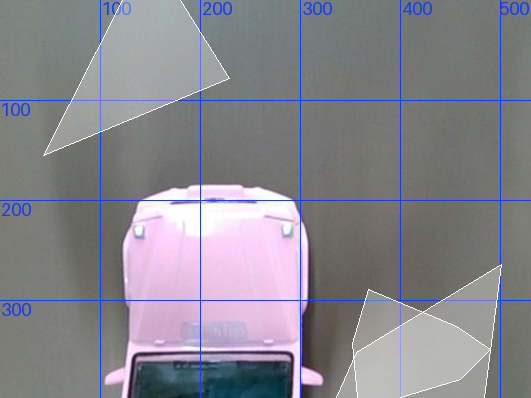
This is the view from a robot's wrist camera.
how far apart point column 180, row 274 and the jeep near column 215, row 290 9 mm
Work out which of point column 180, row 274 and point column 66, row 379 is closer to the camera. point column 180, row 274
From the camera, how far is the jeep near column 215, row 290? 124 mm
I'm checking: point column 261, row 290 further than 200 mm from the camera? no
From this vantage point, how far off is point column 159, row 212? 125 mm
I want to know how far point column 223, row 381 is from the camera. 120 mm
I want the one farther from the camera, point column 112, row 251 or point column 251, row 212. point column 112, row 251
